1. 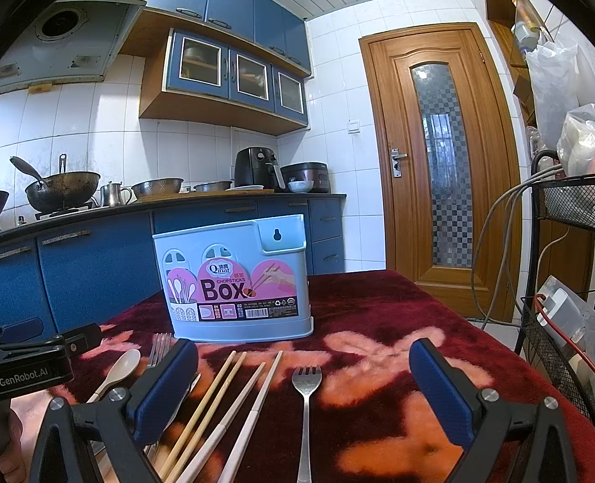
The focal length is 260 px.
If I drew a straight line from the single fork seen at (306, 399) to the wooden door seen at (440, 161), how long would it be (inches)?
60 in.
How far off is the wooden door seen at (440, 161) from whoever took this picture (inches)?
51 in.
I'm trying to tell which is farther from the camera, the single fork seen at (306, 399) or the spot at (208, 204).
The spot at (208, 204).
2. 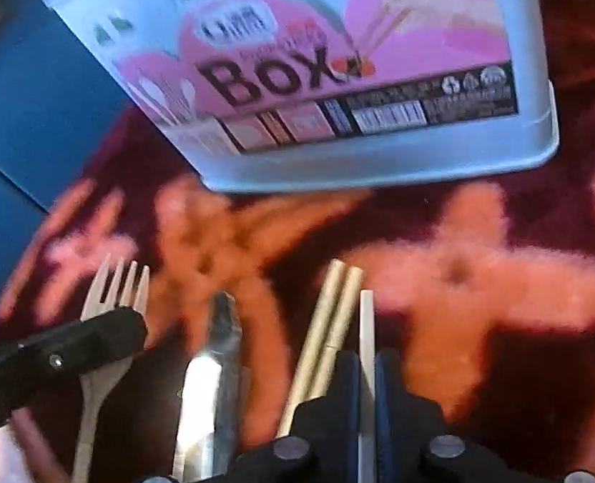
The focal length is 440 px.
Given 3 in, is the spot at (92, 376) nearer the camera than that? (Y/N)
N.
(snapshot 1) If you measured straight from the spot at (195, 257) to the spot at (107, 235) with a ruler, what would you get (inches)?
20 in.
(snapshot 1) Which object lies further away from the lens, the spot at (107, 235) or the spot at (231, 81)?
The spot at (231, 81).
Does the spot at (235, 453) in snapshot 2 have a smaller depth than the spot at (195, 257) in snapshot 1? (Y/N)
Y.
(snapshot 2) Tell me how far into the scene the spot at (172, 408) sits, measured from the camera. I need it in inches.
7 in.
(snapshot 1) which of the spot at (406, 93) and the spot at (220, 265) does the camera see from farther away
The spot at (406, 93).
